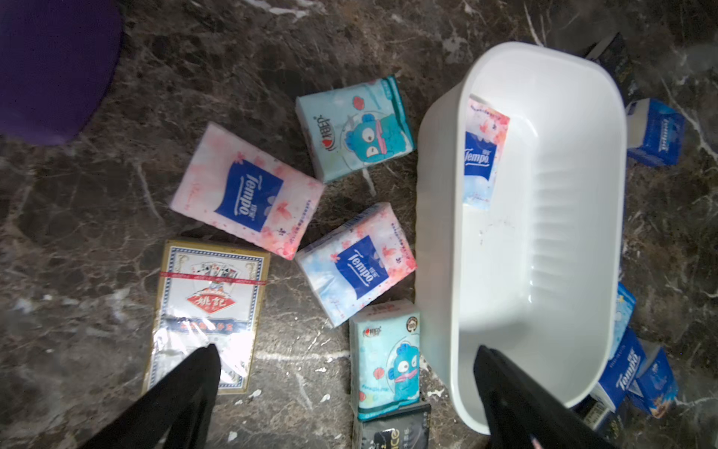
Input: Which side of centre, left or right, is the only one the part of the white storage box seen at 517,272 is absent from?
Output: left
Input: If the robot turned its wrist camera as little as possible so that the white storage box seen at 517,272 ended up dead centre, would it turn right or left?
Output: right
